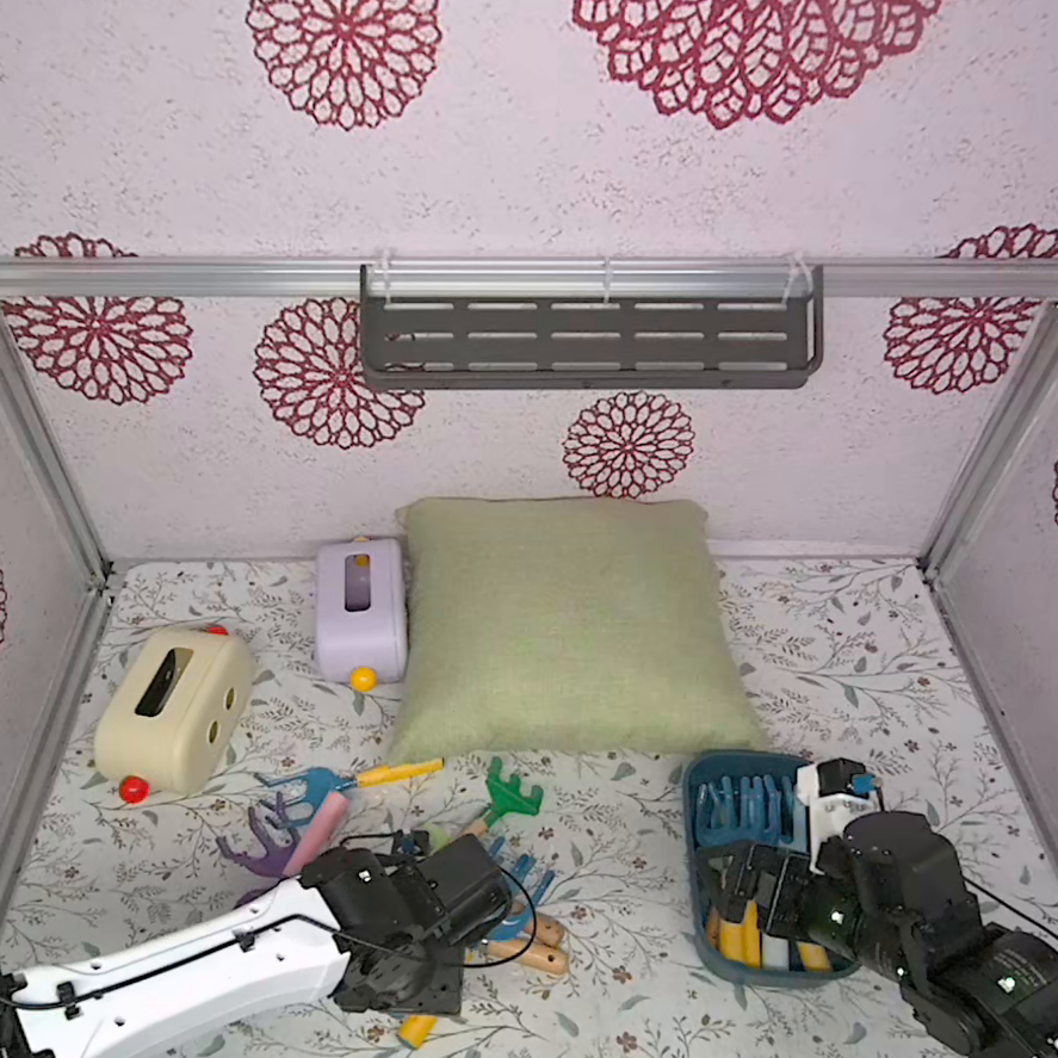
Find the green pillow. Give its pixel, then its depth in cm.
(546, 625), 99.2 cm
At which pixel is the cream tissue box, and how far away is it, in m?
(175, 715), 0.959 m
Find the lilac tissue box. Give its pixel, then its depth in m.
(362, 579), 1.085 m
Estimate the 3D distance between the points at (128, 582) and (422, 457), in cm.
44.7
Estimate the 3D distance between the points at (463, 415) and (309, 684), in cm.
38.9
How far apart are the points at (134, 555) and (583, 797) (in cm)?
73.5
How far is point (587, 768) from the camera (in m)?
1.03
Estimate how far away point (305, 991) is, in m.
0.54
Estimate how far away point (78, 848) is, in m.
0.97
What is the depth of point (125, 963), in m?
0.47
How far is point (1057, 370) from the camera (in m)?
1.02
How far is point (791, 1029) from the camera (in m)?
0.85
